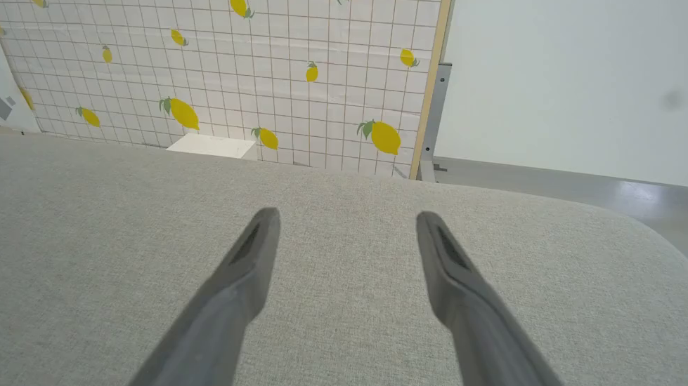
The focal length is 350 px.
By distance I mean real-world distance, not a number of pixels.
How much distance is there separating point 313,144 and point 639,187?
1.024 m

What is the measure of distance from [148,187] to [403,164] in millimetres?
694

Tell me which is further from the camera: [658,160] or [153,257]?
[658,160]

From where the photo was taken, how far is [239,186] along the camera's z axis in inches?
16.06

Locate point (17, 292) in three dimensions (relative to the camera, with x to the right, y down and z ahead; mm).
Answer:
(-256, 78, 259)

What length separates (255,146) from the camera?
1.011m

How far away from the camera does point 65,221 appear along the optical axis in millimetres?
330

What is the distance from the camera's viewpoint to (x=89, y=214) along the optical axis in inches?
13.44

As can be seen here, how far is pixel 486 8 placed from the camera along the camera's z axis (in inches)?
34.44

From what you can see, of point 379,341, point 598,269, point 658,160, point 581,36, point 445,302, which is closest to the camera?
point 445,302

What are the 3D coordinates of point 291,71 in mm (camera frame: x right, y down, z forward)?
(-133, -310, 874)

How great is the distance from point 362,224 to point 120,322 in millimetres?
221

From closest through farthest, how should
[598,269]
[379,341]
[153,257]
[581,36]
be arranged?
1. [379,341]
2. [153,257]
3. [598,269]
4. [581,36]

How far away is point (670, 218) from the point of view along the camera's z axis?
1.062 metres

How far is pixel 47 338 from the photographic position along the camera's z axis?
0.760ft

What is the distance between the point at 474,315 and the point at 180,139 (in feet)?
3.676

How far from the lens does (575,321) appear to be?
27.8 cm

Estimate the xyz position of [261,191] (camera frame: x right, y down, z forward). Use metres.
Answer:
(-0.094, -0.002, 0.400)

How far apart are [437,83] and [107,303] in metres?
0.934

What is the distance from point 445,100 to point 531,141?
0.290 metres

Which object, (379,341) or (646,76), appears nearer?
(379,341)

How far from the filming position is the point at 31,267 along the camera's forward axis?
280 mm

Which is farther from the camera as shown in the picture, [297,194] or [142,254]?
[297,194]
